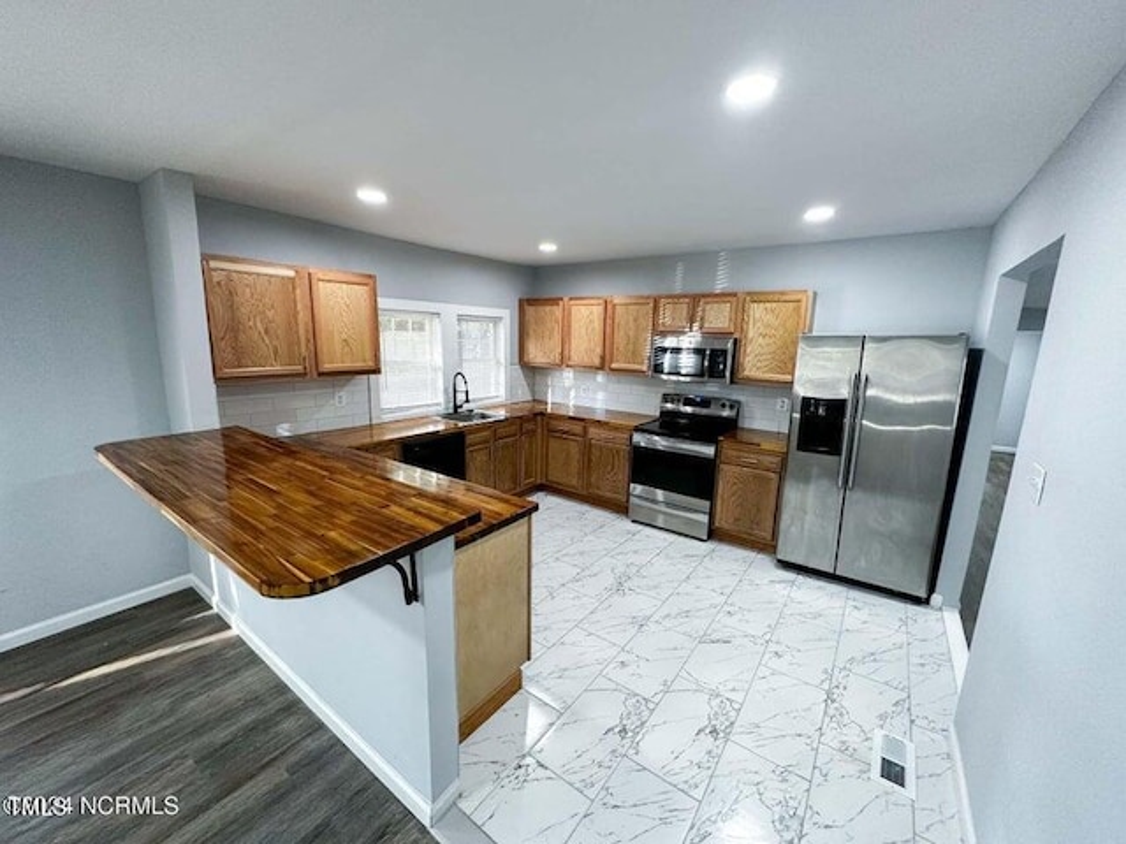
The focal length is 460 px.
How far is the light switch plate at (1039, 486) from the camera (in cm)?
150.9
